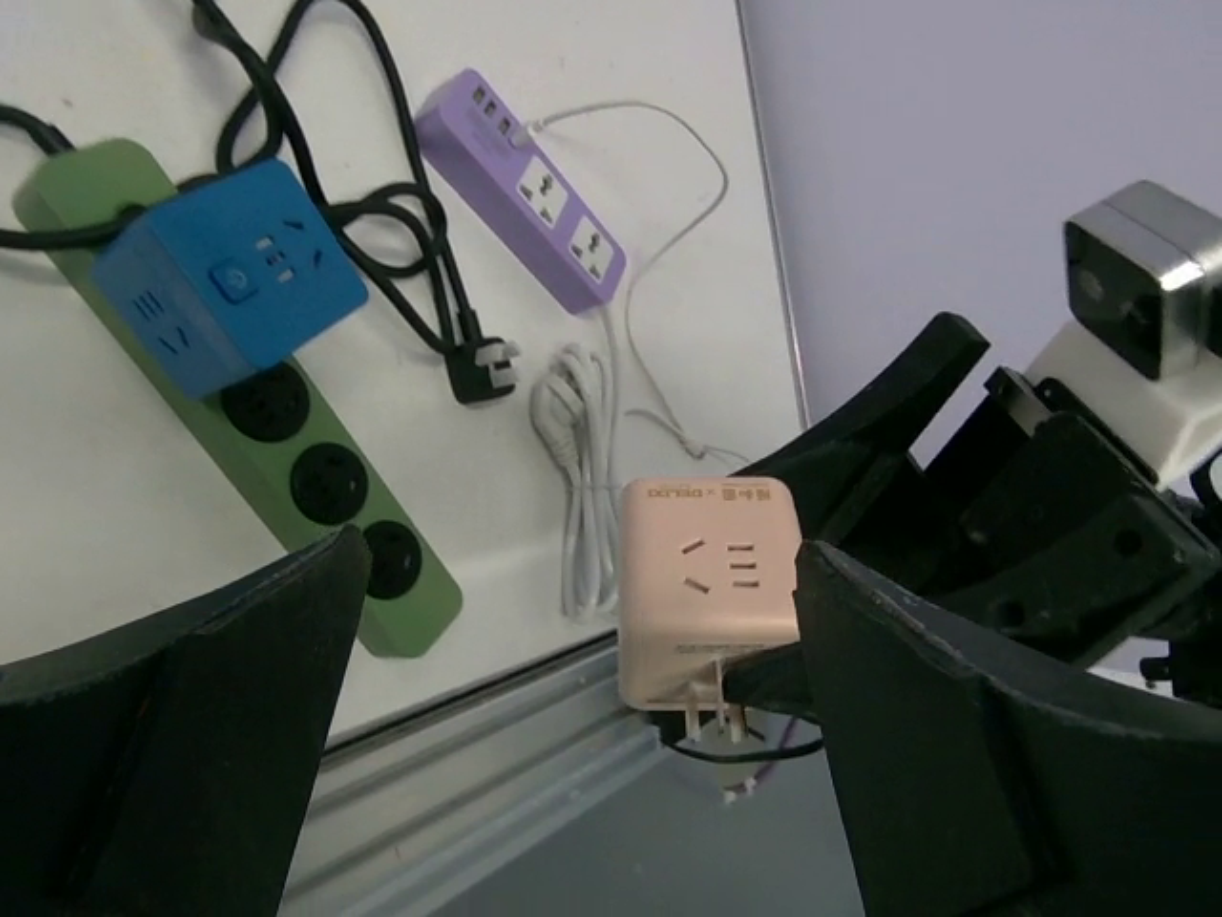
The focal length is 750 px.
<question>If the image is split into two equal columns numbered 0 and 1 from the left, which holds the green power strip, column 0 or column 1?</question>
<answer>Column 0.</answer>
<question>From the viewpoint of someone looking out from the camera, is the green power strip on their right or left?</question>
<answer>Left.</answer>
<question>For someone facing the lens head-on, which arm, right or left, could reach the blue plug without crossing their body?</question>
<answer>Right.</answer>
